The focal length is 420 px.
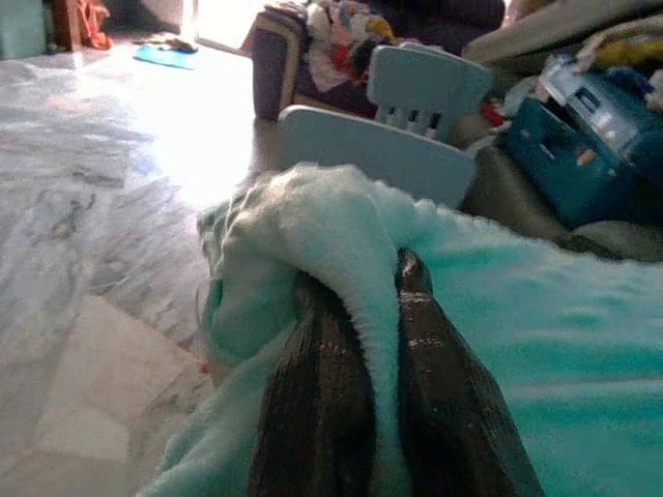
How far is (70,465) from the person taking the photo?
811 millimetres

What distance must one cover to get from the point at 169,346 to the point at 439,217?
1036 mm

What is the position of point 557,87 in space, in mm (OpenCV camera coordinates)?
(669, -482, 1260)

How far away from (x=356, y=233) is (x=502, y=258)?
6.8 centimetres

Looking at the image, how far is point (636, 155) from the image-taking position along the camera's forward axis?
3.001 feet

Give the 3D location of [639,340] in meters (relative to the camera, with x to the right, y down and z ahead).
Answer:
(0.080, 0.024, 0.110)

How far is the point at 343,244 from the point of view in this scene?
7.8 cm

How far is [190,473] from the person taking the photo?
77 mm

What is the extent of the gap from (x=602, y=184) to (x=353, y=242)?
1.087 metres

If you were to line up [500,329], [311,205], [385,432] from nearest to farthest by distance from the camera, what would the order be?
[385,432] → [311,205] → [500,329]

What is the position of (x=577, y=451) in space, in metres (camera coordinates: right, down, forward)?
(0.049, 0.041, 0.084)

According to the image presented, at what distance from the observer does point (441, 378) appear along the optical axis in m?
0.060

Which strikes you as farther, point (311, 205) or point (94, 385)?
point (94, 385)

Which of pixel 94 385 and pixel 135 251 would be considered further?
pixel 135 251

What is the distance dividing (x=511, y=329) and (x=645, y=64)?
4.545 feet

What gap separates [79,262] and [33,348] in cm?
29.2

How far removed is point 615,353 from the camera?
105 mm

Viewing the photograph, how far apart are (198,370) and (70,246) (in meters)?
0.561

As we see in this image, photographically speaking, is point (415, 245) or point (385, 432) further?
point (415, 245)

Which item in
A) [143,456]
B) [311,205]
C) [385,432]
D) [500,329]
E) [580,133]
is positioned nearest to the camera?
[385,432]

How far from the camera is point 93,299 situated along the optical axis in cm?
108.7

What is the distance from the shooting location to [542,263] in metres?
0.136

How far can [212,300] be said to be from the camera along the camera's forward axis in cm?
13.0
